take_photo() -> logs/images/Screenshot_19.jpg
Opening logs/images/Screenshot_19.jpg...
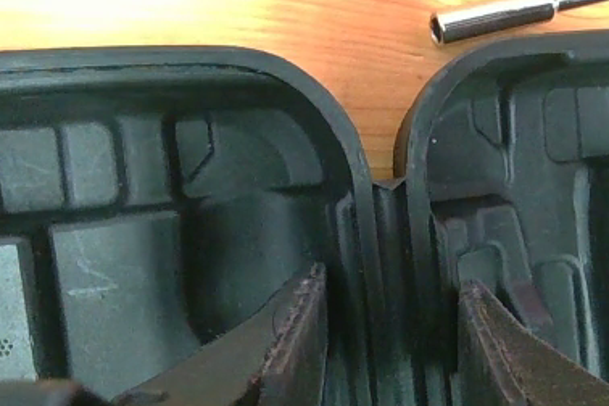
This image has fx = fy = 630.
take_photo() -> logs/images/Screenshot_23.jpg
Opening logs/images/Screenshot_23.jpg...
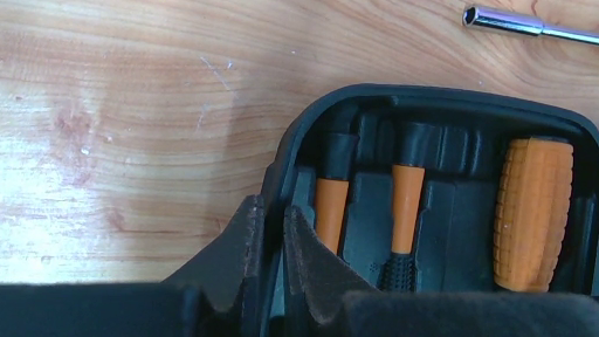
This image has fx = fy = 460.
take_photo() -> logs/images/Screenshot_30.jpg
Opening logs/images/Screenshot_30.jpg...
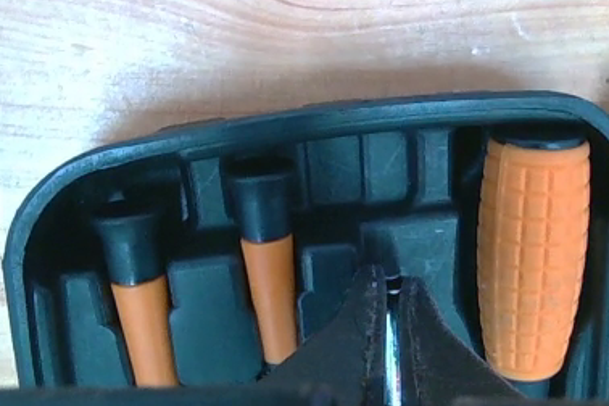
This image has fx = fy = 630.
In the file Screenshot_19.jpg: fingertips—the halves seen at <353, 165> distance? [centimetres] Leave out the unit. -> 3.2
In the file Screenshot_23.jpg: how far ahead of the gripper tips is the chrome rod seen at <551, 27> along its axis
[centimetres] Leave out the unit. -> 9.6
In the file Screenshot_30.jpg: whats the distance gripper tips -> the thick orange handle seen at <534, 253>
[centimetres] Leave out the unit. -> 3.4
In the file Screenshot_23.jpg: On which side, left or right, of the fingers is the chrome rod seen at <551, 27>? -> right
